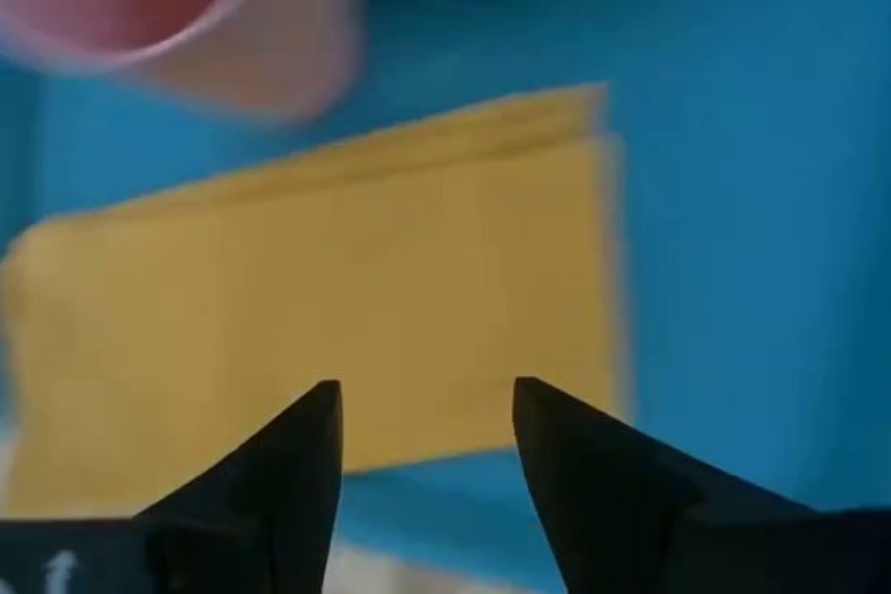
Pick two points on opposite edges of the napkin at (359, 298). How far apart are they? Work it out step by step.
Physical size ≈ 25.1 cm
Endpoints: (1, 359), (619, 254)
Size in the image = √((619 − 1)² + (359 − 254)²) = 627 px
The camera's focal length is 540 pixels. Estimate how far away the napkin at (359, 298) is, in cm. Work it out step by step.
Distance = focal length × physical size / size in the image = 540 × 25.1 / 627 = 21.6 cm
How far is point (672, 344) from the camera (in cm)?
19.0
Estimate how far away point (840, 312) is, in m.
0.177
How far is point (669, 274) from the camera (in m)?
0.189
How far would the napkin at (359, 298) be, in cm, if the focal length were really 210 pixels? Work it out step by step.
Distance = focal length × physical size / size in the image = 210 × 25.1 / 627 = 8.4 cm
